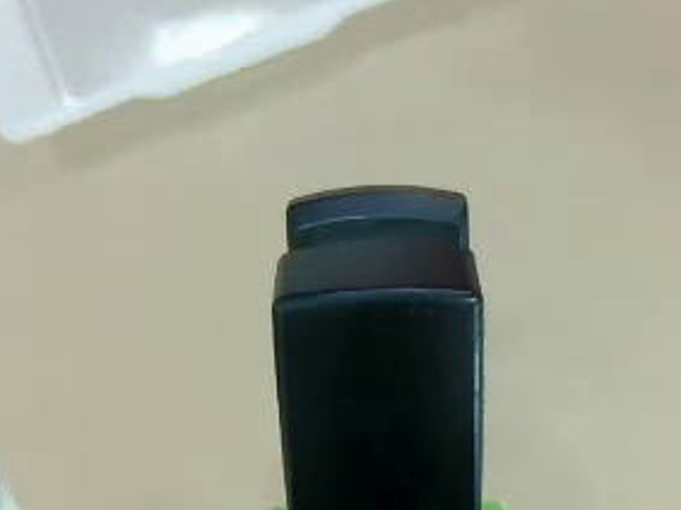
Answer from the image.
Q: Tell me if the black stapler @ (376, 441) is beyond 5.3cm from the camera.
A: yes
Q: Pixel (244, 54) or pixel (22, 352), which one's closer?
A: For pixel (22, 352) versus pixel (244, 54), closer to the camera is pixel (244, 54).
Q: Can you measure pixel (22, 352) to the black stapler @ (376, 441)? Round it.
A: The 3D distance between pixel (22, 352) and the black stapler @ (376, 441) comes to 37cm.
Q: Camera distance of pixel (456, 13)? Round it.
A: In camera coordinates, pixel (456, 13) has a depth of 43cm.
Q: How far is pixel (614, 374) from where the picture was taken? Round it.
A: The camera's distance to pixel (614, 374) comes out to 45cm.
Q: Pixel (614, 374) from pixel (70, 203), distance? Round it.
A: Straight-line distance, pixel (614, 374) to pixel (70, 203): 30cm.
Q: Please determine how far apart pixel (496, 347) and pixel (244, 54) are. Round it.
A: From pixel (496, 347) to pixel (244, 54) it is 20cm.
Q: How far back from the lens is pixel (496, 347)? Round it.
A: Pixel (496, 347) is at a depth of 44cm.
